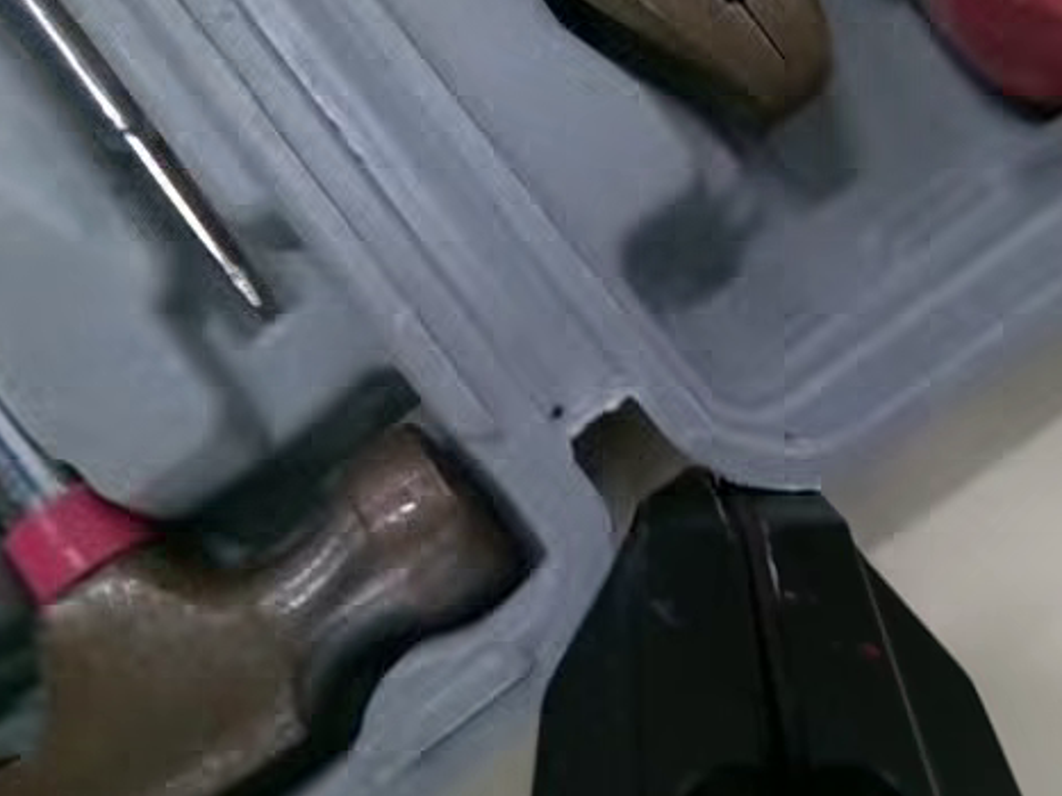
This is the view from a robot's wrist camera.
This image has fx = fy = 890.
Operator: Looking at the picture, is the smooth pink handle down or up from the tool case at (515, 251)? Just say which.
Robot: down
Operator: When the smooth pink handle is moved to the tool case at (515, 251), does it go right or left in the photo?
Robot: right
